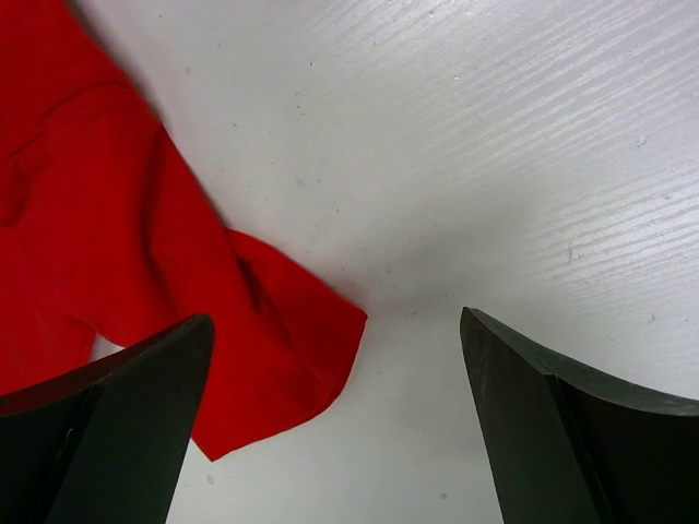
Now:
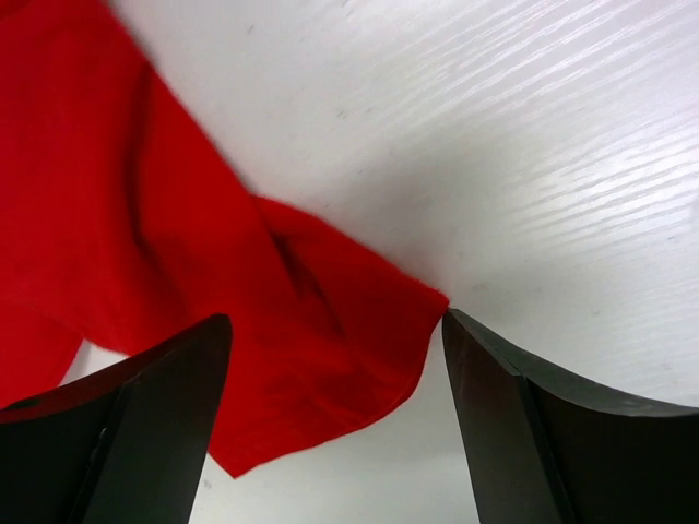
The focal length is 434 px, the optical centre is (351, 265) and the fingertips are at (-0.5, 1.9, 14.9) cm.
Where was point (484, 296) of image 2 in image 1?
[417, 318]
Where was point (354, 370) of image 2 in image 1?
[300, 370]
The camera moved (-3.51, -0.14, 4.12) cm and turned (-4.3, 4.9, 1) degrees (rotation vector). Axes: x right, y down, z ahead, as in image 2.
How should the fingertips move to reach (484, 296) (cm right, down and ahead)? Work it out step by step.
Same point in image 1: (417, 318)
Lens distortion: small
Corrected for the turn = (417, 318) rotated by (4.3, -4.9, -1) degrees = (380, 284)
Shift in x = 380 − 484 = -104 px
Pixels from centre = 380 − 351 = 29 px
Depth = (focal length × move right − pixels from centre × move ahead) / shift = (434 × (-3.51) − 29 × 4.12) / (-104) = (-1523.34 − 119.48) / (-104) = -1642.82 / (-104) = 15.8 cm
Right of the camera = (x − centre x) × depth / focal length = (484 − 351) × 15.8 / 434 = 4.8 cm
Down from the camera = (y − centre y) × depth / focal length = (296 − 265) × 15.8 / 434 = 1.1 cm
From the fingertips = (right, down, depth) − fingertips = (4.8, 1.1, 15.8) − (-0.5, 1.9, 14.9) = (5.3, -0.8, 0.9) cm
Between the fingers? no
